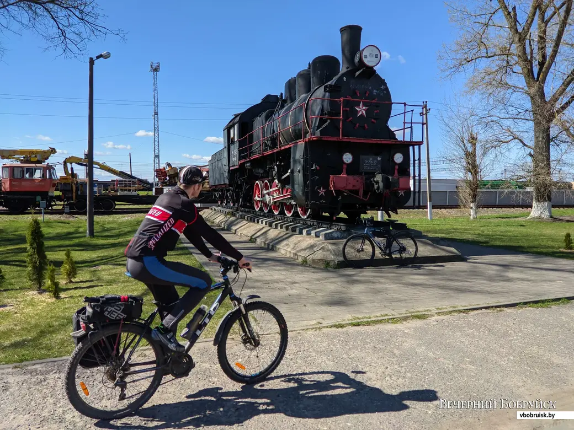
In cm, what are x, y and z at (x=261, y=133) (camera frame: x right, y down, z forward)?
(-85, -278, 1384)

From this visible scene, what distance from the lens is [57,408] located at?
10.5ft

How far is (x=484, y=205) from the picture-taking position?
35219 mm

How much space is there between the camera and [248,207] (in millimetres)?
18297

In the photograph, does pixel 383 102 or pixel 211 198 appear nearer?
pixel 383 102

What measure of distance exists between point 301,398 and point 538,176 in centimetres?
2147

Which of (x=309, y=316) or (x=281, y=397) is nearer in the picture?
(x=281, y=397)

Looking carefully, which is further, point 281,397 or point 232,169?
point 232,169

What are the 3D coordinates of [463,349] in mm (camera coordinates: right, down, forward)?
(1886, 1439, 4355)

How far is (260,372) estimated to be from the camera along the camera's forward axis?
374cm

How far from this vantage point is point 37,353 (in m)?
4.19

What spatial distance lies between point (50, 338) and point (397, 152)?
8846 millimetres

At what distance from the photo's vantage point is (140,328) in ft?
10.5

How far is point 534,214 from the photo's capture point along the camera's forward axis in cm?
2177

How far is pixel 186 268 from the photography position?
3.35 metres

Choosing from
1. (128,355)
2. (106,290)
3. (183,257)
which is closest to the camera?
(128,355)

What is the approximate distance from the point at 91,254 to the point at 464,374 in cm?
1013

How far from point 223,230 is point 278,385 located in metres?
13.0

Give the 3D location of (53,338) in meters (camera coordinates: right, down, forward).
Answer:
(-2.66, 1.41, 4.65)

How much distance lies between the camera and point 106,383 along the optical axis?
126 inches

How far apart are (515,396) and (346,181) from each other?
22.8 ft

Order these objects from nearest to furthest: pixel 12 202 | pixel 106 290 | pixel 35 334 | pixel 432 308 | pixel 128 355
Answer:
pixel 128 355
pixel 35 334
pixel 432 308
pixel 106 290
pixel 12 202

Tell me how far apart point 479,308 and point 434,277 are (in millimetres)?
2046
